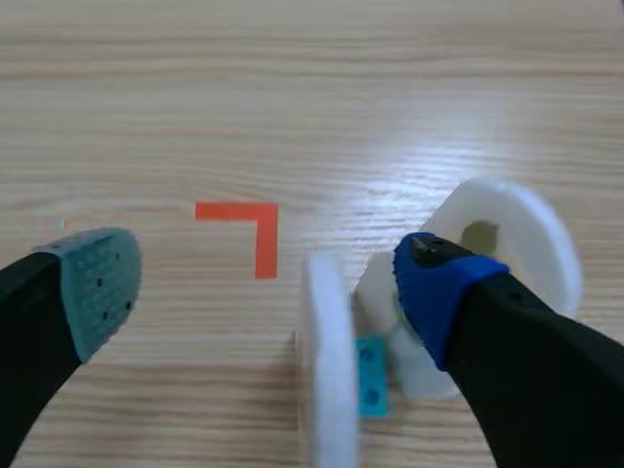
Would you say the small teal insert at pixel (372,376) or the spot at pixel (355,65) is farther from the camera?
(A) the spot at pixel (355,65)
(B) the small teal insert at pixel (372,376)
(A) the spot at pixel (355,65)

